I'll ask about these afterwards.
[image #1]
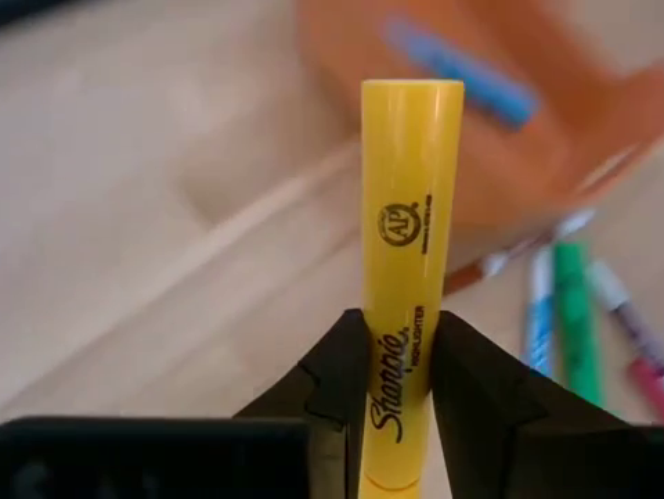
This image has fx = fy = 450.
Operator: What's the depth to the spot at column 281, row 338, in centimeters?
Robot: 22 cm
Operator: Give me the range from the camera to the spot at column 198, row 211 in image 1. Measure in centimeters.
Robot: 23 cm
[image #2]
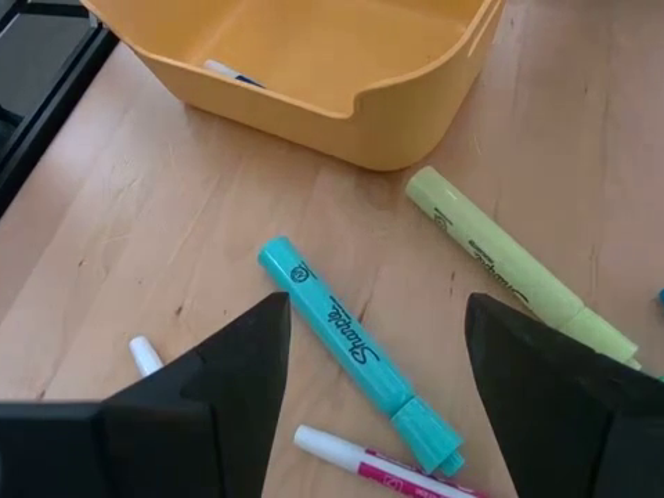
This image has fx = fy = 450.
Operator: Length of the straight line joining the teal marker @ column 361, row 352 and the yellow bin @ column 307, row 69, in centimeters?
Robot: 18 cm
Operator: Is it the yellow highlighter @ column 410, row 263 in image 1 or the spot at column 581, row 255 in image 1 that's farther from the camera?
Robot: the spot at column 581, row 255 in image 1
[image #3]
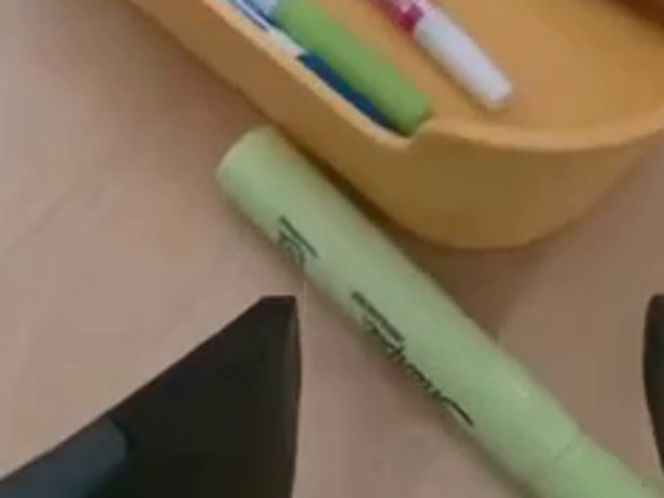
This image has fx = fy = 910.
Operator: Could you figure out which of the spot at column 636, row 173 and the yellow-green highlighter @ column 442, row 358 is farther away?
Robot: the spot at column 636, row 173
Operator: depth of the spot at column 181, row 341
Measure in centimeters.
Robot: 20 cm
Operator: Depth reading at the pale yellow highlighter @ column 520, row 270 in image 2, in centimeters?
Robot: 19 cm
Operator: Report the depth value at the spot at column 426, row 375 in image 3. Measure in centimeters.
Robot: 19 cm
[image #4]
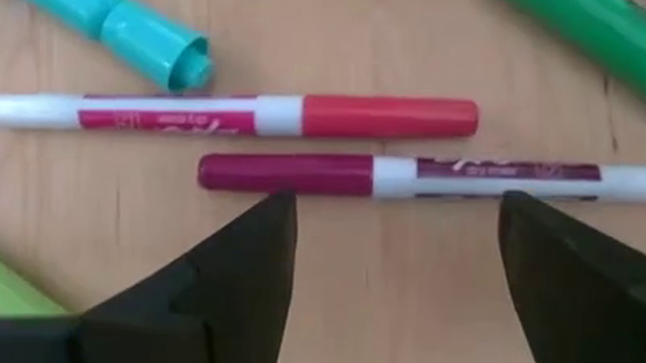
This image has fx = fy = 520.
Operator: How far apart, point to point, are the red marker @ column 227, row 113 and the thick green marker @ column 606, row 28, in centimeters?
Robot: 11 cm
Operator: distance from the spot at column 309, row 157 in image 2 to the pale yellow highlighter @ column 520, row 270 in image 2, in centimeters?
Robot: 13 cm
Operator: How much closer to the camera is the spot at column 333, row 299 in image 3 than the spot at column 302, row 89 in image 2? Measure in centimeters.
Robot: 7 cm
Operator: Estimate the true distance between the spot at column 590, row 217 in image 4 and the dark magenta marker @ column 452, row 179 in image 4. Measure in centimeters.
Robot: 5 cm
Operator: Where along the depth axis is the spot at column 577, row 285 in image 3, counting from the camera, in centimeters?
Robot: 21 cm
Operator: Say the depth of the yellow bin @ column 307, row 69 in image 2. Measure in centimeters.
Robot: 28 cm
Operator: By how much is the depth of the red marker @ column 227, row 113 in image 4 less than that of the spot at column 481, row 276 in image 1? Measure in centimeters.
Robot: 11 cm
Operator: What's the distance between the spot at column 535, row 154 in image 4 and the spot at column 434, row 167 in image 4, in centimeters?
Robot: 3 cm
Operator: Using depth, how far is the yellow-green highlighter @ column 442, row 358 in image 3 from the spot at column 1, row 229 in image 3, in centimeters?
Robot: 10 cm
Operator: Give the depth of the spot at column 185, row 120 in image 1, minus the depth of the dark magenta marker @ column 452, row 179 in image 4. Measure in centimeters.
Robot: 10 cm
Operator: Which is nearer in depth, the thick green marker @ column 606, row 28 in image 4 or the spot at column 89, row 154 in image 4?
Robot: the thick green marker @ column 606, row 28 in image 4
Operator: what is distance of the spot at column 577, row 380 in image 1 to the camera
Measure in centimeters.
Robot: 24 cm
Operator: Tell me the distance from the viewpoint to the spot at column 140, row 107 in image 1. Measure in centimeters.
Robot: 24 cm
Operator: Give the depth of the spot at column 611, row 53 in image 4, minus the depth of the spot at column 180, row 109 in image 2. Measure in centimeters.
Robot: -15 cm
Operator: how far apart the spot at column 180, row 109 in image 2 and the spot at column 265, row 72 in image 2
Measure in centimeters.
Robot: 6 cm
